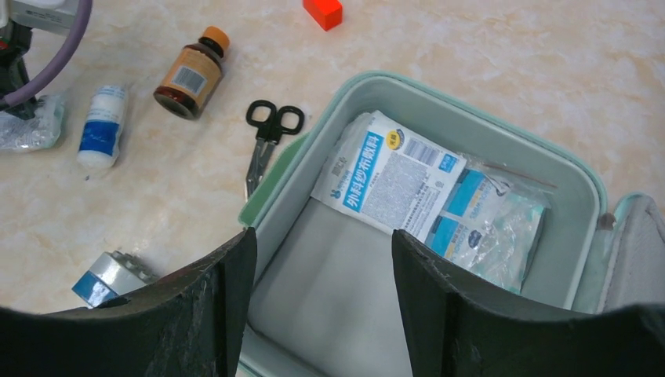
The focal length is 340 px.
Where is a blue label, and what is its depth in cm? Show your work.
Pixel: (372, 143)
Edges: (350, 208), (375, 133)
Apparent size = √((375 - 350)² + (208 - 133)²) = 79 px
Real size ≈ 7.2 cm
Depth = focal length · real size / apparent size = 340 · 7.2 / 79 = 31.0 cm
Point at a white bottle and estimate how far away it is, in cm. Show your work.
Pixel: (104, 121)
Edges: (94, 169), (114, 86)
Apparent size = √((114 - 94)² + (169 - 86)²) = 85 px
Real size ≈ 8.9 cm
Depth = focal length · real size / apparent size = 340 · 8.9 / 85 = 35.6 cm
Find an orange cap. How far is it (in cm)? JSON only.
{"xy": [213, 33], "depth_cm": 36.2}
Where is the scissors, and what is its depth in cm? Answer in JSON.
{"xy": [270, 127], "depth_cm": 36.0}
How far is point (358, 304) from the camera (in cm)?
30.4
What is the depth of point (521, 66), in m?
0.40
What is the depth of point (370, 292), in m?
0.31
